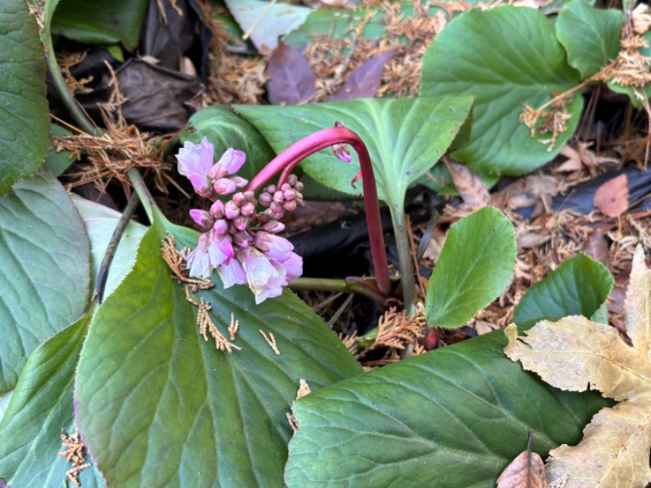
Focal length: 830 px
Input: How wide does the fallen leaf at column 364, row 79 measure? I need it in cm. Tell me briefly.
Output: 2.0 cm wide.
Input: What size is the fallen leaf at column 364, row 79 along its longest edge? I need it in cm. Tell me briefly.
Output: I'd put the fallen leaf at column 364, row 79 at 5.6 cm.
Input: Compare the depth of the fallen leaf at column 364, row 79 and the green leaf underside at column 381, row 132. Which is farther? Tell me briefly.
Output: It's the fallen leaf.
